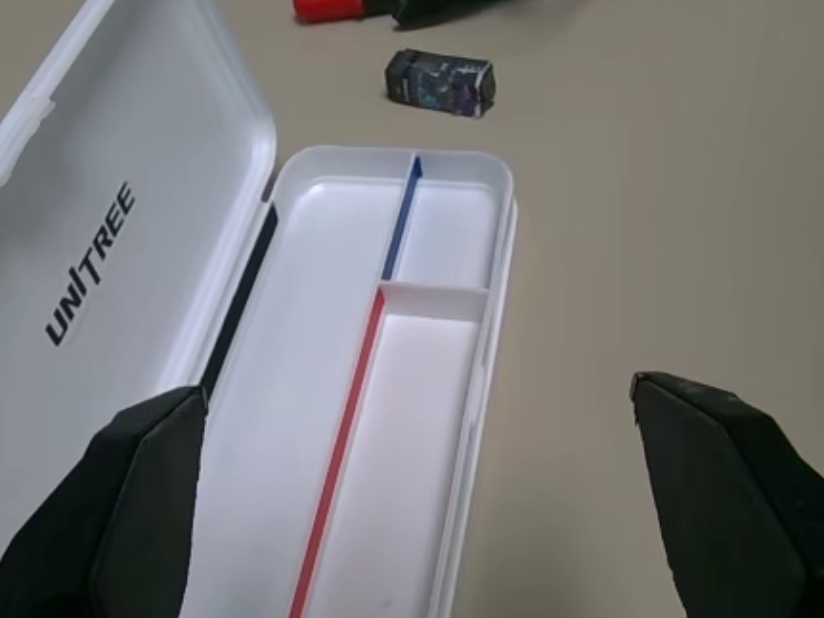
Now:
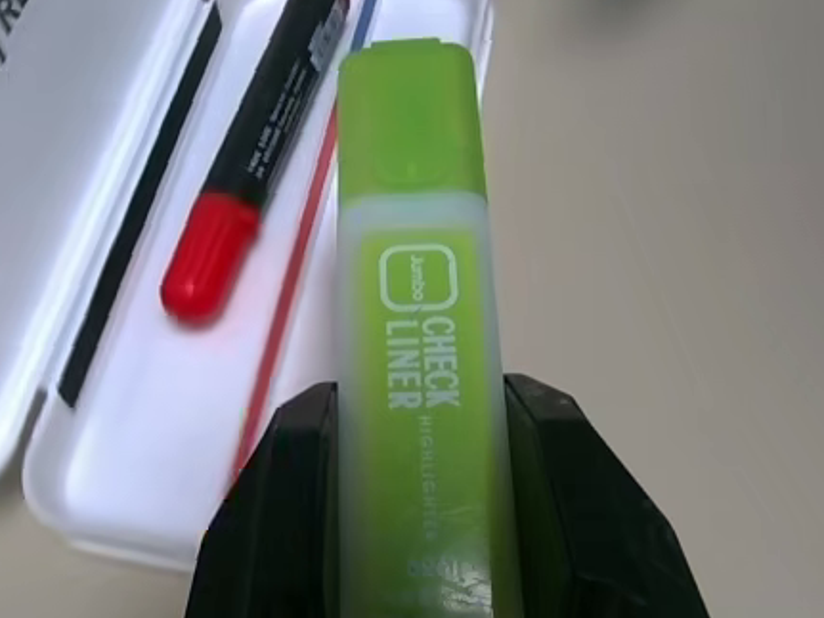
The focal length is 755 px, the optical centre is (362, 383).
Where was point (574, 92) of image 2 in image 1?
[590, 280]
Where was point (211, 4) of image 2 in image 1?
[269, 204]
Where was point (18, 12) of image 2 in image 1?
[111, 240]
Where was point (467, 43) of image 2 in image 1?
[493, 234]
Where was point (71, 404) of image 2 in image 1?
hidden
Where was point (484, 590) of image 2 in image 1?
out of view
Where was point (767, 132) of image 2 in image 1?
[766, 320]
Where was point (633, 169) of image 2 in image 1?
[644, 353]
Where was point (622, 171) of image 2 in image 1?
[633, 355]
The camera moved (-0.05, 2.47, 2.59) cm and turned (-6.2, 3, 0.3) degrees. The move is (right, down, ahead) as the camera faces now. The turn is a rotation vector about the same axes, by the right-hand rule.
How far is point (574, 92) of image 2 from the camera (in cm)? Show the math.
In image 1: (590, 280)
Lens distortion: small
With the camera's turn undone = (590, 280) rotated by (6.2, -3, -0.3) degrees = (551, 196)
Shift in y = 196 - 92 = 104 px
Pixels from centre = 196 - 383 = -187 px
Depth = (focal length * move down - pixels from centre * move ahead) / shift = (755 * 2.47 - (-187) * 2.59) / 104 = (1864.85 - (-484.33)) / 104 = 2349.18 / 104 = 22.6 cm
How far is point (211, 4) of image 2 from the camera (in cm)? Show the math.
In image 1: (269, 204)
Lens distortion: small
With the camera's turn undone = (269, 204) rotated by (6.2, -3, -0.3) degrees = (224, 114)
Shift in y = 114 - 4 = 110 px
Pixels from centre = 114 - 383 = -269 px
Depth = (focal length * move down - pixels from centre * move ahead) / shift = (755 * 2.47 - (-269) * 2.59) / 110 = (1864.85 - (-696.71)) / 110 = 2561.56 / 110 = 23.3 cm
